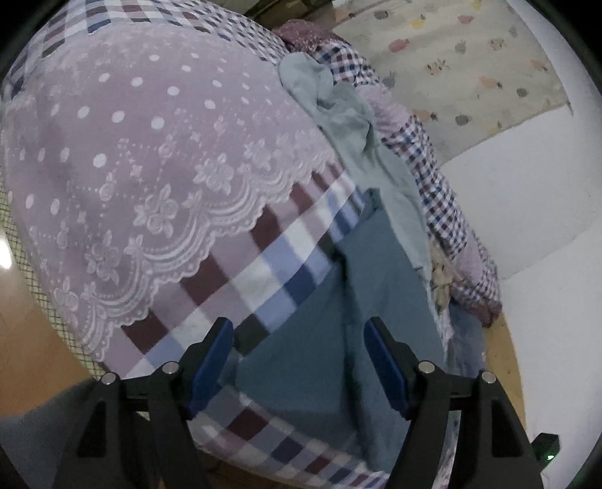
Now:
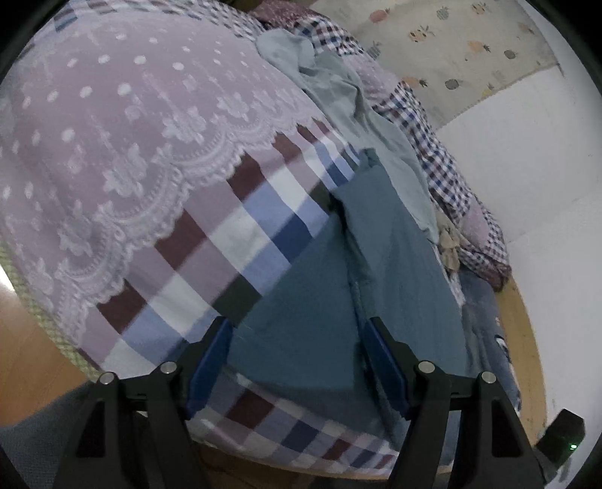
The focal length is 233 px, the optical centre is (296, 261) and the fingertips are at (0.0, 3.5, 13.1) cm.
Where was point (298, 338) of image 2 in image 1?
[295, 369]
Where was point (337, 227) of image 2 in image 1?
[338, 276]
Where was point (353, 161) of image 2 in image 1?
[358, 207]
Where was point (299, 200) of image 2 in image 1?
[308, 251]
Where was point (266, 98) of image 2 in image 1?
[287, 144]
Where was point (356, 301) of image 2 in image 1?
[347, 341]
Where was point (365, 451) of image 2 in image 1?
[342, 468]
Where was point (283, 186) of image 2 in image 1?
[296, 238]
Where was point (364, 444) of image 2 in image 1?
[342, 462]
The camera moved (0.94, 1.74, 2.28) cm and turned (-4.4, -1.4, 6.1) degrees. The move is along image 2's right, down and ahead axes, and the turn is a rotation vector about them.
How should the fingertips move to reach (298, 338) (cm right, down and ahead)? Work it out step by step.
Match in image 1: (295, 369)
Lens distortion: small
Without the rotation = (295, 369) rotated by (4.4, 1.4, -6.1) degrees = (311, 347)
Parallax in x = 311 - 298 = 13 px
Pixels from centre = 311 - 296 = 15 px
Depth = (focal length * move right - pixels from centre * move ahead) / parallax = (233 * 0.94 - 15 * 2.28) / 13 = (219.02 - 34.2) / 13 = 184.82 / 13 = 14.2 cm
Right of the camera: about 0.2 cm
Down from the camera: about 4.9 cm
Offset = (right, down, depth) - fingertips = (0.2, 4.9, 14.2) - (0.0, 3.5, 13.1) = (0.2, 1.4, 1.1) cm
Between the fingers? maybe
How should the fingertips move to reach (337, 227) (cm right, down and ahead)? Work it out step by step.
Match in image 1: (338, 276)
Lens distortion: too large to triangulate
Estimated depth: about 16.3 cm
Right of the camera = (x - centre x) * depth / focal length = (337 - 296) * 16.3 / 233 = 2.9 cm
Down from the camera = (y - centre y) * depth / focal length = (227 - 261) * 16.3 / 233 = -2.4 cm
Offset = (right, down, depth) - fingertips = (2.9, -2.4, 16.3) - (0.0, 3.5, 13.1) = (2.9, -5.9, 3.2) cm
Between the fingers? no
